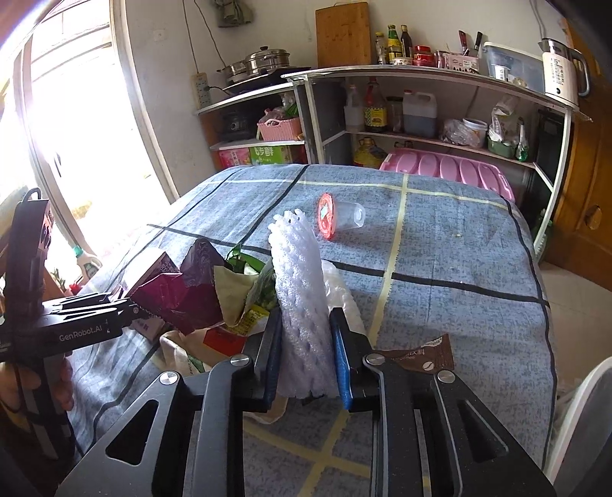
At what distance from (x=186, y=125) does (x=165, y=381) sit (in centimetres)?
143.2

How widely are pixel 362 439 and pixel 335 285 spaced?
4.18 inches

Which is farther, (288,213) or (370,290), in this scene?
(370,290)

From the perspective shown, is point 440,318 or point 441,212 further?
point 441,212

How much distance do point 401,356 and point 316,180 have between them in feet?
0.972

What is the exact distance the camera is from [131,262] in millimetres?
280

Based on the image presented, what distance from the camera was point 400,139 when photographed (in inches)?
39.68

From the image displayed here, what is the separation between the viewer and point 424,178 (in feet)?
1.016

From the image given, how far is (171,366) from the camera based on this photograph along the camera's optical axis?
0.437 ft

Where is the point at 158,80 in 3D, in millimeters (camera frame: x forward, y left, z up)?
(804, 780, 949)

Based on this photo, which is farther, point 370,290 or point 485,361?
point 370,290

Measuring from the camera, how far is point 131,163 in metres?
1.293

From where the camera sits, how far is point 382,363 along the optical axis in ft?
0.244

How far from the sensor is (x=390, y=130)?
0.986 metres

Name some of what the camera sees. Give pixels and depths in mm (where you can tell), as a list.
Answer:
- white plastic bag [340, 294]: 158 mm
- brown coffee sachet [416, 353]: 119 mm
- white kettle [560, 72]
- table stand kitchen shelves [420, 99]: 778 mm
- white foam fruit sleeve [301, 306]: 106 mm
- red lid [326, 217]: 234 mm

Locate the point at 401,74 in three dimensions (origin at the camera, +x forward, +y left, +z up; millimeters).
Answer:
(600, -347, 655)

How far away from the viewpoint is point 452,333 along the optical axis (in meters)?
0.139
